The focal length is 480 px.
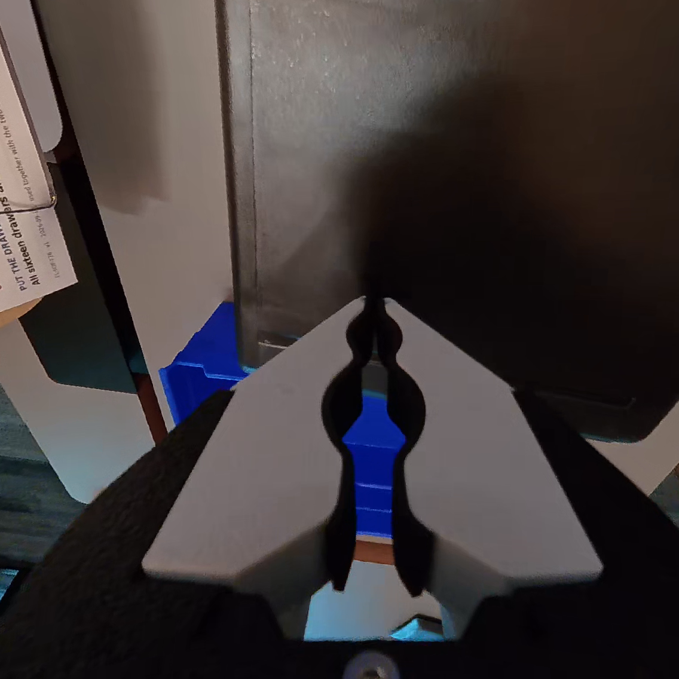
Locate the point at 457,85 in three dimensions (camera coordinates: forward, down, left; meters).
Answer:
(0.108, -0.057, -0.027)

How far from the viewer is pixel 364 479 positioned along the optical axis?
1.694 feet

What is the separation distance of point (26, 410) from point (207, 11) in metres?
0.508

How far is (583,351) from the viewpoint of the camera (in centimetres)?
14.9

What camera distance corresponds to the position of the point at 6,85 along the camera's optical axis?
237 mm

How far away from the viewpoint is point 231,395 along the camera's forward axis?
9.7cm

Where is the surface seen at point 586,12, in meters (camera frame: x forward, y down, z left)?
(0.095, -0.065, -0.050)

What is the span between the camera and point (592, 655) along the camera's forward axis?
5.3cm

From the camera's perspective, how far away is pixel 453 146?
0.117m

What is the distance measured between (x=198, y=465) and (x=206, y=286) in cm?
37.1

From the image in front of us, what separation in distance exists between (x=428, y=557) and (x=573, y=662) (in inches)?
0.92

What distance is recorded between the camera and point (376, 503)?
499 millimetres

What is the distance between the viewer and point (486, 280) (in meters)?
0.138

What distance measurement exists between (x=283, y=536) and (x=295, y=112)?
0.097 metres

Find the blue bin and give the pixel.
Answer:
(199,369)
